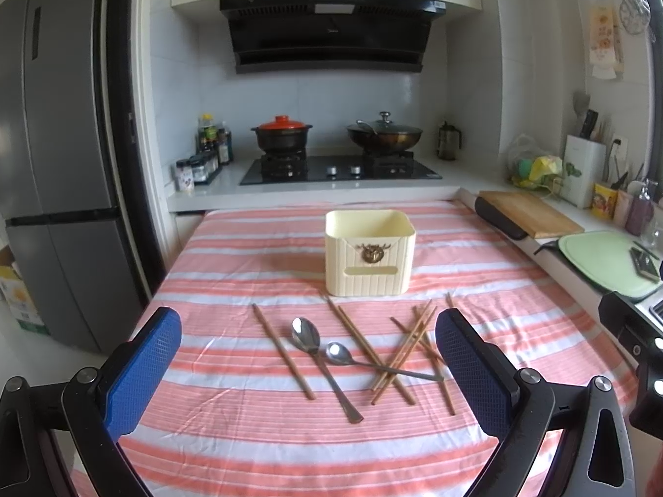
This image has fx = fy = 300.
Width-wise, the red-lidded pot comes in at 0.204 meters.
The physical width of the cream utensil holder comes out to 0.157 meters.
Between the cream utensil holder and the fridge, the one lying at greater depth is the fridge.
In the depth comparison of the pale wooden chopstick at (269, 332) and the red-lidded pot, the closer one is the pale wooden chopstick.
